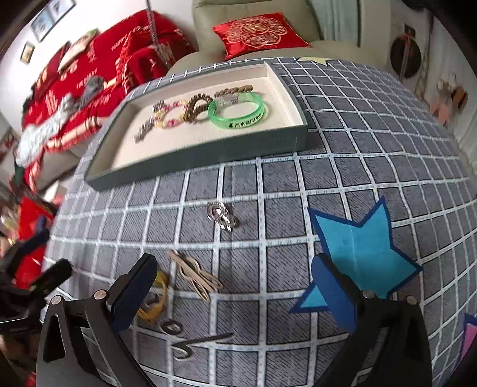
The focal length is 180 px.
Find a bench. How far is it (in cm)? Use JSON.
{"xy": [358, 167], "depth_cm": 15.9}
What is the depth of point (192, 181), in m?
0.191
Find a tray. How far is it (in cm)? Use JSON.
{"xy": [206, 152], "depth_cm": 17.7}
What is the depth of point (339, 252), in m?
0.128
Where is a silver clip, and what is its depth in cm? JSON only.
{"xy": [222, 216], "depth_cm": 16.1}
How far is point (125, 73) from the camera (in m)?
0.618
